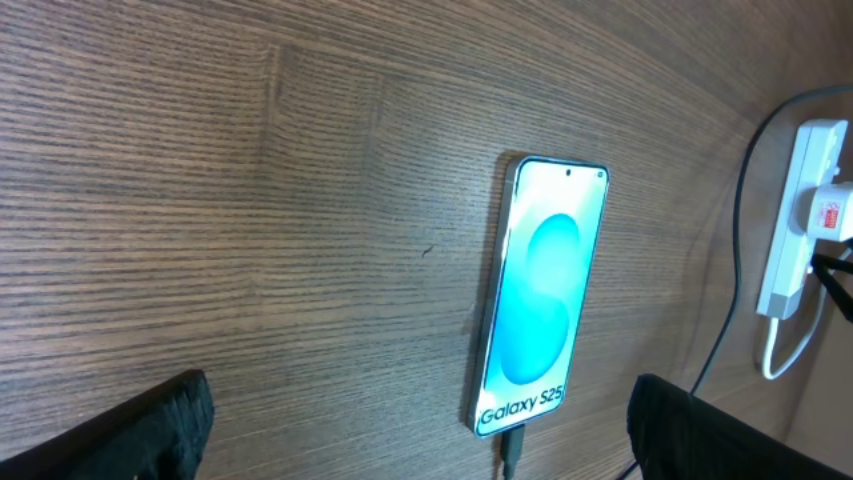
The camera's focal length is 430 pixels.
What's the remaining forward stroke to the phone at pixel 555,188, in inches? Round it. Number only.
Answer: 5
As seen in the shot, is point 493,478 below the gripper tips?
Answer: yes
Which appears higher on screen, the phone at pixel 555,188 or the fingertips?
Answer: the phone at pixel 555,188
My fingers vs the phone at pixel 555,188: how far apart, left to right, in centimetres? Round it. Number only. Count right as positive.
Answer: 6
